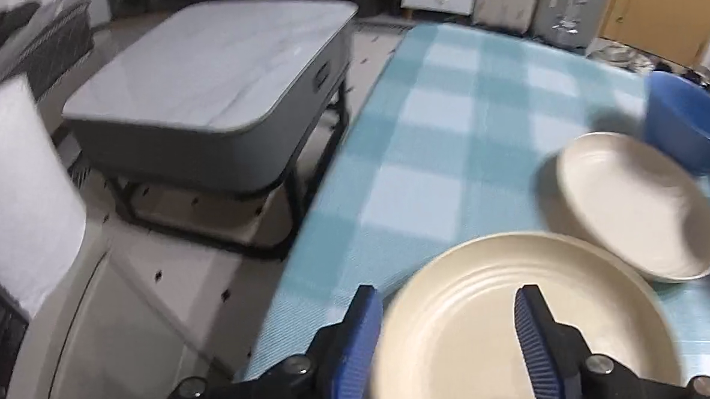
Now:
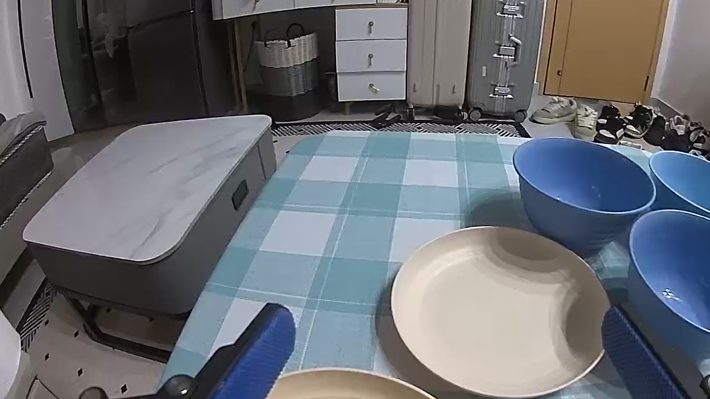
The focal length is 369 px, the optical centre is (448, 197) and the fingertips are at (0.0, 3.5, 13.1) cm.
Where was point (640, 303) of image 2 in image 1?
out of view
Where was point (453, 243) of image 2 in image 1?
[595, 143]
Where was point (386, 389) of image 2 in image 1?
[574, 255]
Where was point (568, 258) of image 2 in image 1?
[681, 179]
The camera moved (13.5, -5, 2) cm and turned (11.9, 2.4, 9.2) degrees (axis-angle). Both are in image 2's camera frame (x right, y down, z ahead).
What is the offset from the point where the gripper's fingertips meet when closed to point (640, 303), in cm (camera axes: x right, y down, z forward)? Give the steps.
In image 1: out of view, so can't triangulate
Depth ≈ 26.1 cm
Right of the camera ≈ 15.6 cm
Down from the camera ≈ 8.5 cm
From the fingertips = (right, down, depth) − fingertips = (15.6, 8.5, 26.1) − (0.0, 3.5, 13.1) = (15.6, 5.0, 13.0) cm
Would closing now pinch that exact spot? no
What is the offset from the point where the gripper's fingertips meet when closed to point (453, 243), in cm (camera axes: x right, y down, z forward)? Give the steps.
In image 1: (595, 143)
Lens distortion: too large to triangulate
Depth ≈ 37.3 cm
Right of the camera = (x − centre x) × depth / focal length = (453 − 448) × 37.3 / 369 = 0.5 cm
Down from the camera = (y − centre y) × depth / focal length = (243 − 197) × 37.3 / 369 = 4.6 cm
From the fingertips = (right, down, depth) − fingertips = (0.5, 4.6, 37.3) − (0.0, 3.5, 13.1) = (0.5, 1.1, 24.2) cm
Would closing now pinch that exact spot? no
